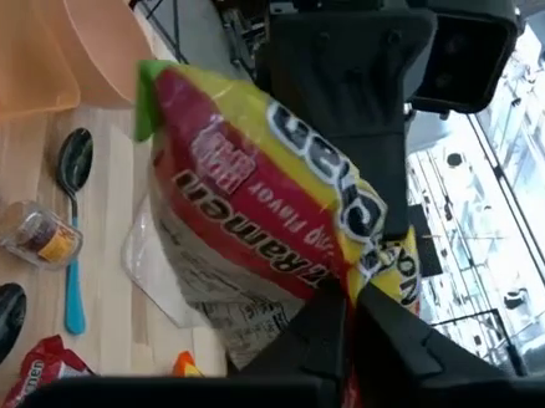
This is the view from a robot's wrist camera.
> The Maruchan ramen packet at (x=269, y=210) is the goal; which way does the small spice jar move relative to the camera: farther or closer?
closer
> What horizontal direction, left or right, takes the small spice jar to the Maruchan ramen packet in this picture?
right
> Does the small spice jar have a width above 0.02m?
yes
